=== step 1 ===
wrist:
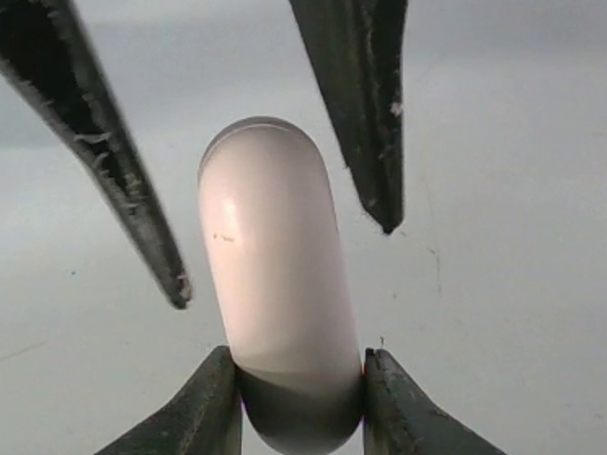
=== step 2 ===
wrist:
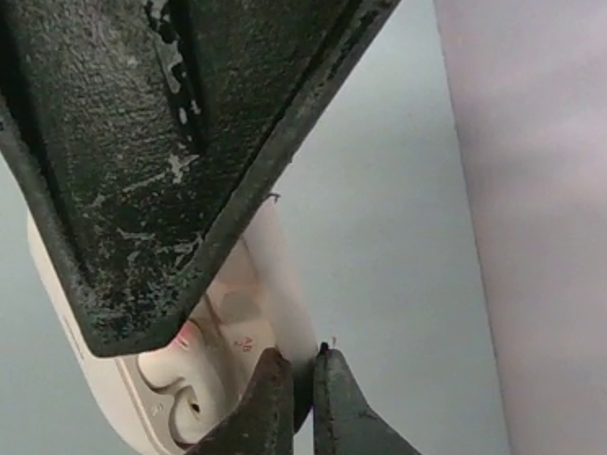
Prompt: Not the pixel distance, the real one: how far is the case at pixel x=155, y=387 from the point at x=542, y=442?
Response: 0.519 m

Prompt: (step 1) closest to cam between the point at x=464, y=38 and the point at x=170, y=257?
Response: The point at x=170, y=257

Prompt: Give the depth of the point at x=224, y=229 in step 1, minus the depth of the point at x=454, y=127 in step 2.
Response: -0.489 m

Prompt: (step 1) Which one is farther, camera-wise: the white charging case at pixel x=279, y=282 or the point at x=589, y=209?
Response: The point at x=589, y=209

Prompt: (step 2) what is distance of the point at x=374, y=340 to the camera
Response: 0.513 m

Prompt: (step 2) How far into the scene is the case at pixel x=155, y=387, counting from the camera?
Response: 0.132 m

